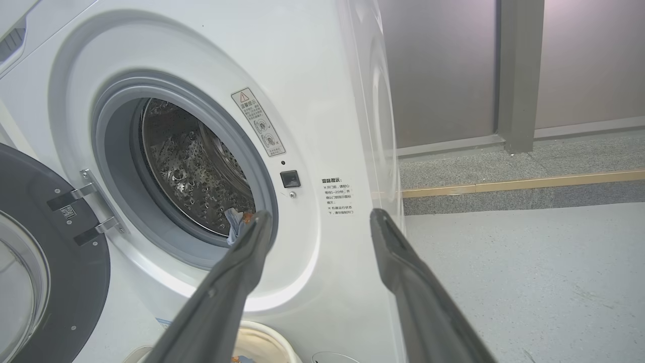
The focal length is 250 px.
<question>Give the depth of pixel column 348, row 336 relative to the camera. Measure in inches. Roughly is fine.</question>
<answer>16 in.</answer>
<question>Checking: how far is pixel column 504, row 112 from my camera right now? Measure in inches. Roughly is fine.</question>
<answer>39 in.</answer>
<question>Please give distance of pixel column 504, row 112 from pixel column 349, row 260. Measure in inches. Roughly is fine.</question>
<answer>41 in.</answer>
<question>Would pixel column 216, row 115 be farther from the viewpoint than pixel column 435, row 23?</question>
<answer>No.</answer>
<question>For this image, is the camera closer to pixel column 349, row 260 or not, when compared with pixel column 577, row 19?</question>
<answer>Yes.</answer>
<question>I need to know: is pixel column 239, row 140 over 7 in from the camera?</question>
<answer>Yes.</answer>
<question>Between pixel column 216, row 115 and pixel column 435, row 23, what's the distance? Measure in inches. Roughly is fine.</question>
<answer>40 in.</answer>
